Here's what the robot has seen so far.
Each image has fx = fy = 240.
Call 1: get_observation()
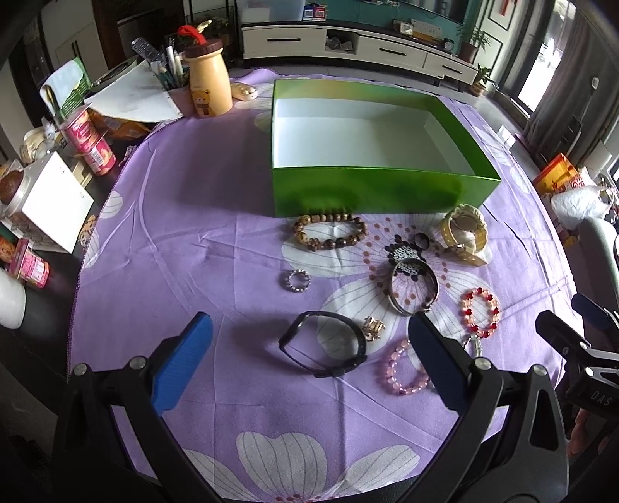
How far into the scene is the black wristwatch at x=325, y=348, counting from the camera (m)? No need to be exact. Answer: 0.19
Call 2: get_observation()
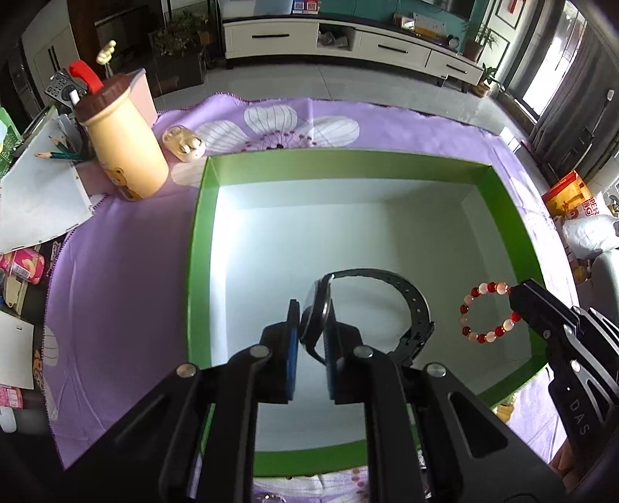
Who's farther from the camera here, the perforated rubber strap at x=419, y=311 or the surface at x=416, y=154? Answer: surface at x=416, y=154
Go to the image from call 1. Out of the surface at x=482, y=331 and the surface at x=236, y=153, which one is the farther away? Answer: surface at x=236, y=153
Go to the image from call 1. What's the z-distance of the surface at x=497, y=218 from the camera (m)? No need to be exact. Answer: 0.28
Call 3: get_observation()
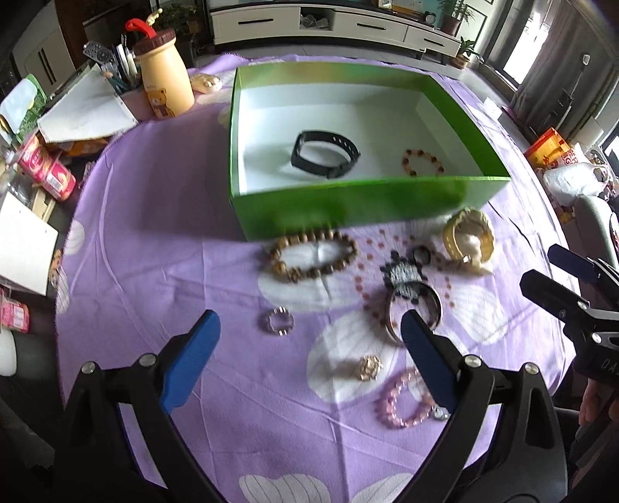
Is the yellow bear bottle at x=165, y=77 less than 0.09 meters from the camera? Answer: nope
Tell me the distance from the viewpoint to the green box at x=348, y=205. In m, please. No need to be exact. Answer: 0.18
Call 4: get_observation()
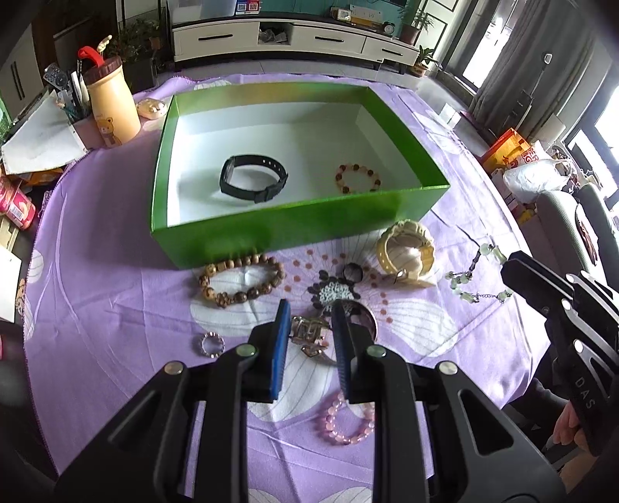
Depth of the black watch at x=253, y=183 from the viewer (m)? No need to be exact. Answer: 0.26
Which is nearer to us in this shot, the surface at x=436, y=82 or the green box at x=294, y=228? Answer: green box at x=294, y=228
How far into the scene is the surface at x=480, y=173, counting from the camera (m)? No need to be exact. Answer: 0.38
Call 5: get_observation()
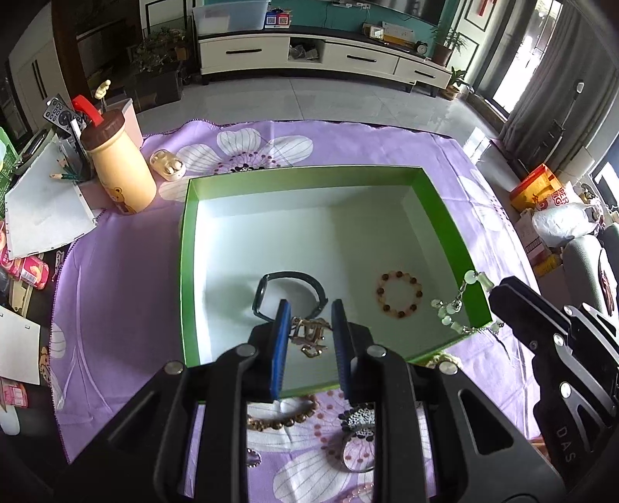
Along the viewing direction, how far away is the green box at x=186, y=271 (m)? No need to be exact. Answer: 0.18
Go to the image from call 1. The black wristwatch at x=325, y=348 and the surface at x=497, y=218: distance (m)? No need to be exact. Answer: 0.32
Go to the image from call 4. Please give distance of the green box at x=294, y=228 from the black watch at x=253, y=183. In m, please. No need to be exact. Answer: 0.10
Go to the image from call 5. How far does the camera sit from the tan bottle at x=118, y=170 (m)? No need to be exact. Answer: 0.21
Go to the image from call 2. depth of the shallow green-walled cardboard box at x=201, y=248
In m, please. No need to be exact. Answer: 0.14
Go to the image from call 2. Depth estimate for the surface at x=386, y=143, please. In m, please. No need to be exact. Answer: 0.29
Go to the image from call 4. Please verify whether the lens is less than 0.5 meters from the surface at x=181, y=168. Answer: yep
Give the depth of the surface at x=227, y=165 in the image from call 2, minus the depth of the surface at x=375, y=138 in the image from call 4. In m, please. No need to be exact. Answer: -0.15
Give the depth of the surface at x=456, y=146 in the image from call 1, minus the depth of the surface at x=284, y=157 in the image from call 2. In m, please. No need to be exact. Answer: 0.12
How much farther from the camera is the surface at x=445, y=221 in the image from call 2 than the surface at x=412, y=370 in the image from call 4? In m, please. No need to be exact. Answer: 0.16
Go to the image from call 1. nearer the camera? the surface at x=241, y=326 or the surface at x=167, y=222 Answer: surface at x=241, y=326
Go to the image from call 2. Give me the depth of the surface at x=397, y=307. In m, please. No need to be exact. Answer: 0.19
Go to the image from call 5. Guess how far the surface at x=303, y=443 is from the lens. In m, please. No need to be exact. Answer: 0.17
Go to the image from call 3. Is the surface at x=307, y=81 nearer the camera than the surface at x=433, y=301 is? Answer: nope
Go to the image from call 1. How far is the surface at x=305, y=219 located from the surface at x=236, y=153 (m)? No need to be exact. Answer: 0.15
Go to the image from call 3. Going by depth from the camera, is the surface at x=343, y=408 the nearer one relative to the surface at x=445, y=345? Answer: nope
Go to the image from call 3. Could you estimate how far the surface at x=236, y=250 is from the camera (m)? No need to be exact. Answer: 0.21
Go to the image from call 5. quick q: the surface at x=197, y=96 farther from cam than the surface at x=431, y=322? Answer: yep
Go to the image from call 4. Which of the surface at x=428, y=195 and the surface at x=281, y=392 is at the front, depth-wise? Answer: surface at x=281, y=392
